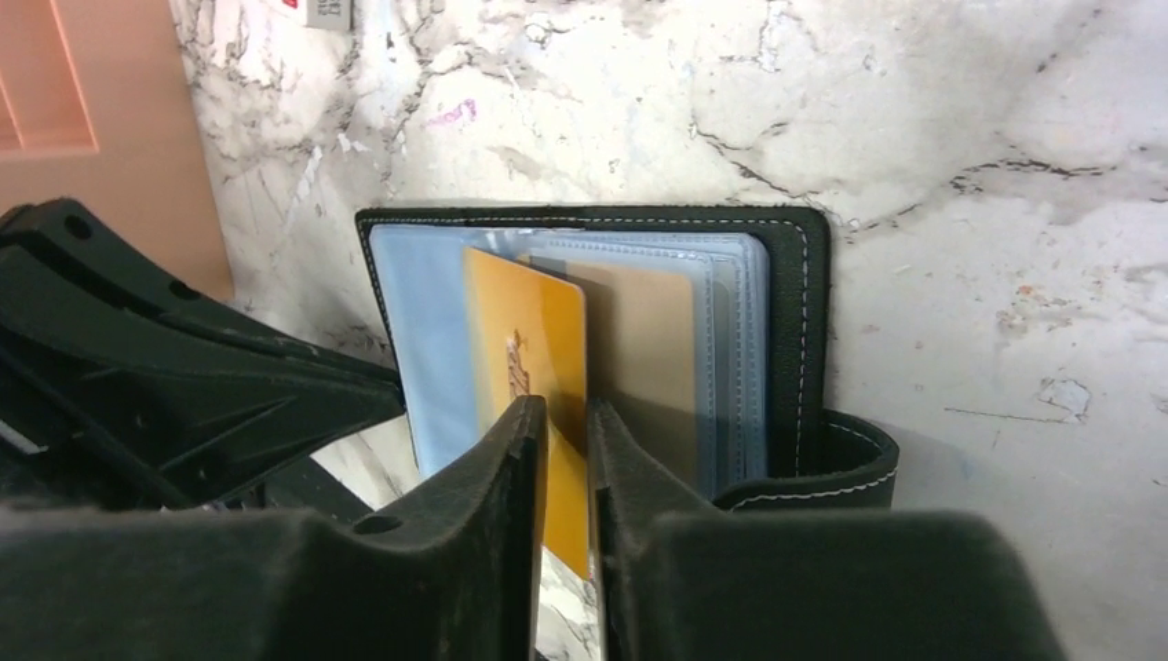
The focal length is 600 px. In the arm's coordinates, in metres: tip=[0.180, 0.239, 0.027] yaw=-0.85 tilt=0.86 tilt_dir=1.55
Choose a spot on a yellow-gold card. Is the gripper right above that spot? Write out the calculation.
Yellow-gold card: at (525, 306)
Where the gripper would land: (572, 406)
Offset right in the image ~ -0.017 m
Offset up in the image ~ 0.023 m
Image right, in the arm's axes = (cos(yaw), sin(yaw)) = (cos(-0.85), sin(-0.85)) = (0.660, -0.751)
Image up, in the arm's axes = (-sin(yaw), cos(yaw)) = (0.751, 0.660)
Move = offset right * image right + offset up * image up = -0.017 * (0.660, -0.751) + 0.023 * (0.751, 0.660) = (0.006, 0.028) m
New position = tip + move = (0.180, 0.239) + (0.006, 0.028) = (0.186, 0.267) m
Distance to move = sqrt(0.006**2 + 0.028**2) = 0.029 m
Lined up (within 0.02 m)? 0.029 >= 0.02, so no
